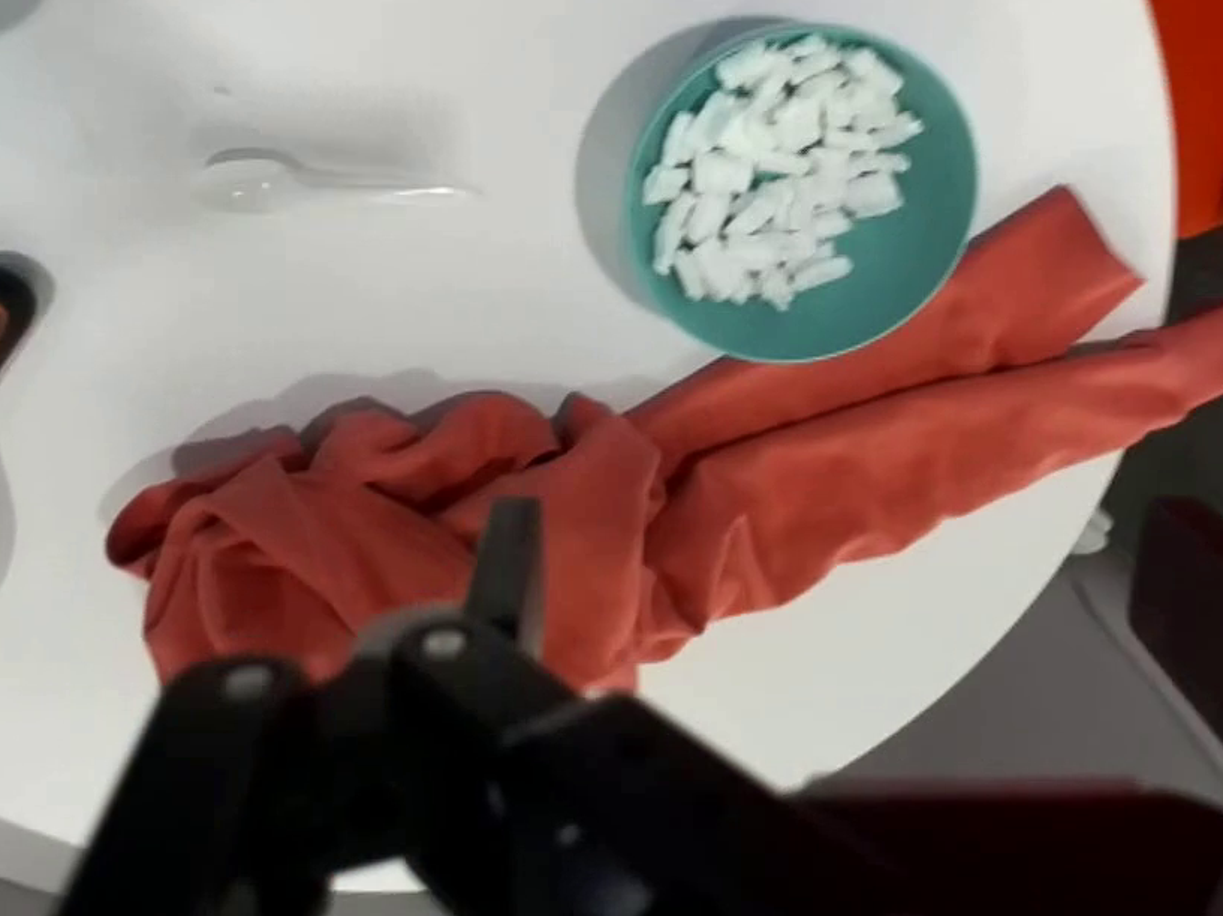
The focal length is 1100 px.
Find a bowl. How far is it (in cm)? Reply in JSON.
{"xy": [930, 199], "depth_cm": 56.4}
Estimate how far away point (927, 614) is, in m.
0.776
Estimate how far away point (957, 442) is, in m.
0.674
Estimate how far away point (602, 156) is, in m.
0.561
